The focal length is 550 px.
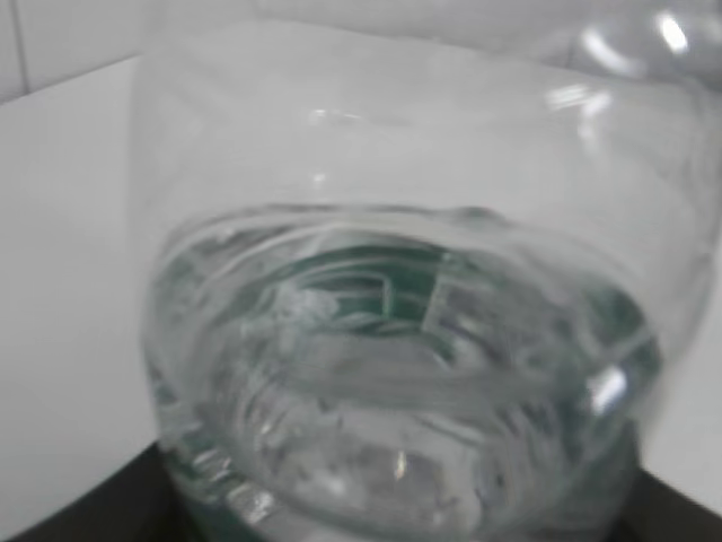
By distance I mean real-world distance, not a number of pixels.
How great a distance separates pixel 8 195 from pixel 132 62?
248 mm

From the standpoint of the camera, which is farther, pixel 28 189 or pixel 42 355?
pixel 28 189

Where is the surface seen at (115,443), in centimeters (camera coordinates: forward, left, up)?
(15.2, 6.7, -5.2)

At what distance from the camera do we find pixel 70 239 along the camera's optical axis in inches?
9.15

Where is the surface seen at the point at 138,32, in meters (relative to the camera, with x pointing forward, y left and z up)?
(0.497, 0.198, 0.195)

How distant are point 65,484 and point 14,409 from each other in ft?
0.108

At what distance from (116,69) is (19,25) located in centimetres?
8.6

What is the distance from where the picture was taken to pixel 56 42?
1.316 ft

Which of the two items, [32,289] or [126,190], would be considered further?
[126,190]

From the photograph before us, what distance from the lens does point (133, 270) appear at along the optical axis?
0.727ft

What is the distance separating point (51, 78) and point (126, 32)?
102mm

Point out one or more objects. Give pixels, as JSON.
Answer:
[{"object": "bottle", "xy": [406, 339]}]

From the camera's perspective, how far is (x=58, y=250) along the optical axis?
0.225 metres

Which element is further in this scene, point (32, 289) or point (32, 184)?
point (32, 184)

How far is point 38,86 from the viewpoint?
394mm

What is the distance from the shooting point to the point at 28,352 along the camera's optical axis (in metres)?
0.176

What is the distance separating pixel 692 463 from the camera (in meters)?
0.172

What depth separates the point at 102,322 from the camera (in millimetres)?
192
